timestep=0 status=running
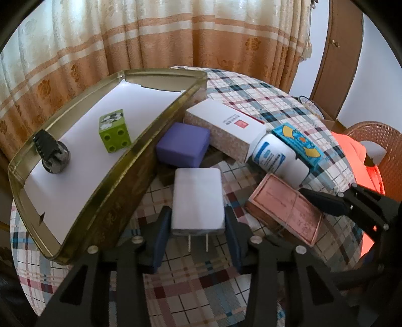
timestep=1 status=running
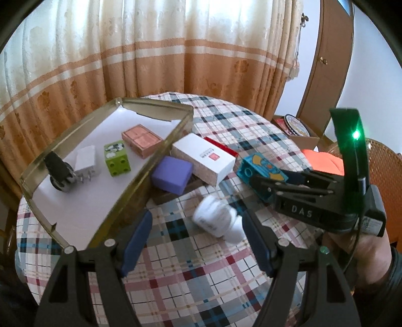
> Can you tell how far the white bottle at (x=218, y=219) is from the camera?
approximately 144 mm
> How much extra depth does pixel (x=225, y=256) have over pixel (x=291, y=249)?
approximately 82 mm
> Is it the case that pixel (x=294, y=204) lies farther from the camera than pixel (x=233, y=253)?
no
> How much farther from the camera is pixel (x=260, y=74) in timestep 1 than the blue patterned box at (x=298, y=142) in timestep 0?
462 mm
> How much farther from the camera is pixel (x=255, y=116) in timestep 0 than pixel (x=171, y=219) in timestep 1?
44 mm
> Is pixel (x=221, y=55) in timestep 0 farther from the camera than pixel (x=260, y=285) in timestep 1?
yes
